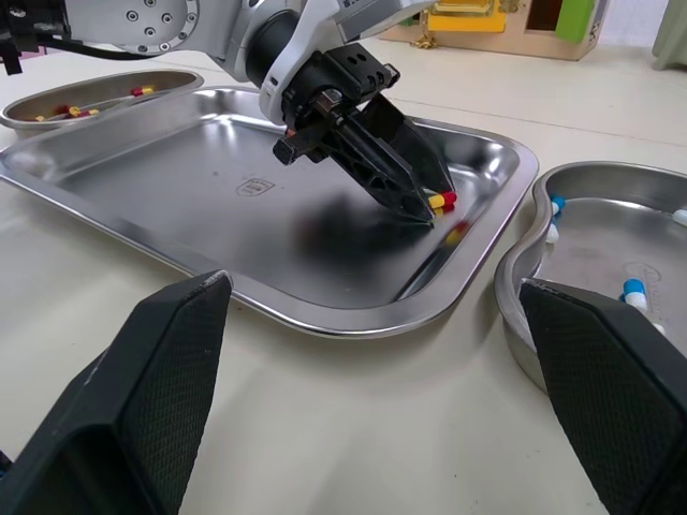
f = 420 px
Determine whether the spot at pixel x=213, y=292 or the spot at pixel x=522, y=468 is closer to the camera.
(A) the spot at pixel x=522, y=468
(B) the spot at pixel x=213, y=292
B

Which would the camera see as farther away: the spot at pixel x=559, y=290 or the spot at pixel x=459, y=199?
(A) the spot at pixel x=459, y=199
(B) the spot at pixel x=559, y=290
A

What's the additional depth of the spot at pixel x=628, y=25 compared with the spot at pixel x=638, y=265?
(A) 28 cm
(B) 76 cm
(C) 46 cm
C

From the camera's point of view, is the spot at pixel x=495, y=349 more than 40 cm away?
(A) No
(B) Yes
A

Can you estimate how far the spot at pixel x=459, y=199 is from the spot at pixel x=628, y=25?
(A) 622 cm
(B) 65 cm
(C) 293 cm
(D) 138 cm
B

I want to know how far the spot at pixel x=213, y=292 is from the spot at pixel x=522, y=468.
(A) 37 cm
(B) 20 cm
(C) 6 cm
(D) 11 cm
D

